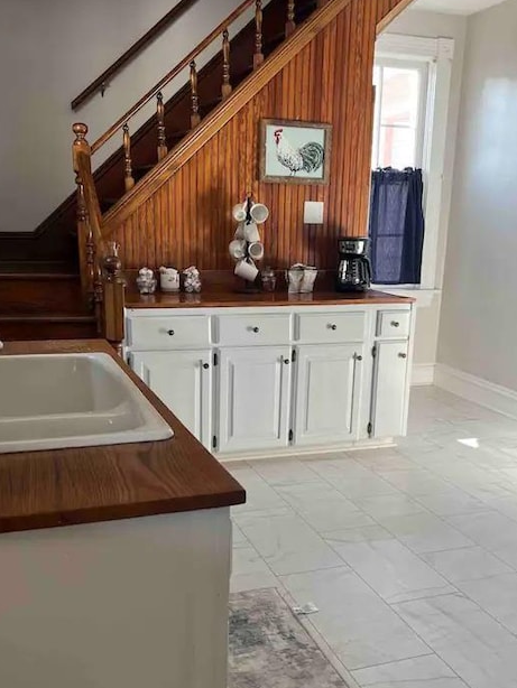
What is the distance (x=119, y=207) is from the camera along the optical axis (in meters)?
4.09

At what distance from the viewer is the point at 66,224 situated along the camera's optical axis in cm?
488

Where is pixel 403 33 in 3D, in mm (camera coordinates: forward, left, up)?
(5416, -1032, 2210)

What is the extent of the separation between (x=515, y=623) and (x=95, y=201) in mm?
2708

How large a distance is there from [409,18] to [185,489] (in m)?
5.09

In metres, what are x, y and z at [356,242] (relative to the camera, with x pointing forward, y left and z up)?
(4.39, -0.57, 0.59)

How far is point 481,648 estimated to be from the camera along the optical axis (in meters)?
2.37

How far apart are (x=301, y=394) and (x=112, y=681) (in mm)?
2924

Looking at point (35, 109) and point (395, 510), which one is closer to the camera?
point (395, 510)

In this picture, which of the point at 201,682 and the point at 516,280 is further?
the point at 516,280

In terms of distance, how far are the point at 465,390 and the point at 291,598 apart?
336 centimetres

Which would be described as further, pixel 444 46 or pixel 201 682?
pixel 444 46

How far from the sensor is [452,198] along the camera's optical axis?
573 cm

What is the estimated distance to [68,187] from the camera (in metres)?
4.90

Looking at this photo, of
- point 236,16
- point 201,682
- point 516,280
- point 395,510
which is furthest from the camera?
point 516,280

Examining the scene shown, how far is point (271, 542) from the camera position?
10.3ft

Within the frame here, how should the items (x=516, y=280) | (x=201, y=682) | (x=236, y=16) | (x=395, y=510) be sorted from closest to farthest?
1. (x=201, y=682)
2. (x=395, y=510)
3. (x=236, y=16)
4. (x=516, y=280)

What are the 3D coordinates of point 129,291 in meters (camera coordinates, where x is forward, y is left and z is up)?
(4.16, 0.72, 0.29)

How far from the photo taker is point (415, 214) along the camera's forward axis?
18.4 feet

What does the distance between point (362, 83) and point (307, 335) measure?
62.6 inches

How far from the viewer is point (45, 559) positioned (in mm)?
1154

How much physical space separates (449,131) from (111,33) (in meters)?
2.53

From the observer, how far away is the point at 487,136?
5.37 meters
